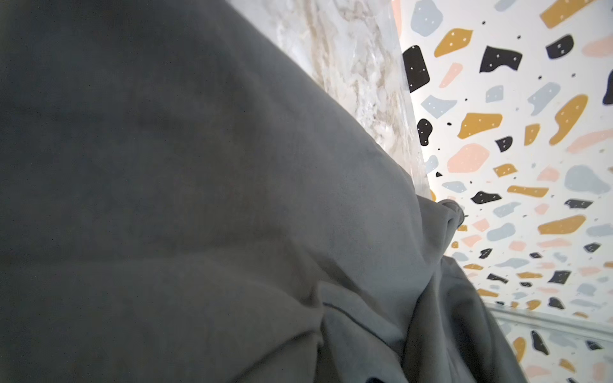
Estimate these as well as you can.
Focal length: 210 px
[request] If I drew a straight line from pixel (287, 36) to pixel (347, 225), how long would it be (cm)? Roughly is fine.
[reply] 10 cm
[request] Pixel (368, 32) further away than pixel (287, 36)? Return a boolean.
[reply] true
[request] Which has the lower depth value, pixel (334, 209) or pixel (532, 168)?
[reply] pixel (334, 209)
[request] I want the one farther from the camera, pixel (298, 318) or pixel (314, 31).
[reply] pixel (314, 31)
